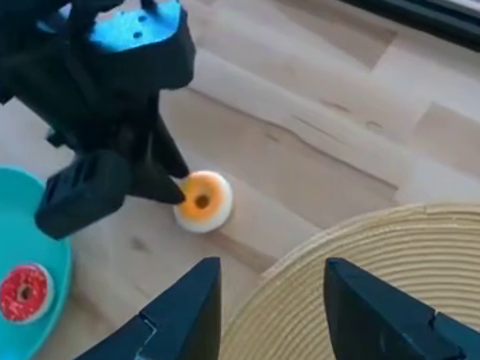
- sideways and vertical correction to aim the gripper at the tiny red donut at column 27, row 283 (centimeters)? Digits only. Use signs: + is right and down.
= [-18.8, 13.3]
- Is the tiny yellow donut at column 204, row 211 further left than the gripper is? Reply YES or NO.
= YES
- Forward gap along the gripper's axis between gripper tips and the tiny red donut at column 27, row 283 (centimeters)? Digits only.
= 22.4
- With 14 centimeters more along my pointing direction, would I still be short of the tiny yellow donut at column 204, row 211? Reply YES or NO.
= YES
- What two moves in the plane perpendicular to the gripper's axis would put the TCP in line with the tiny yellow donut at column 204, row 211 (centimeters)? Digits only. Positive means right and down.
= [-3.9, 7.1]
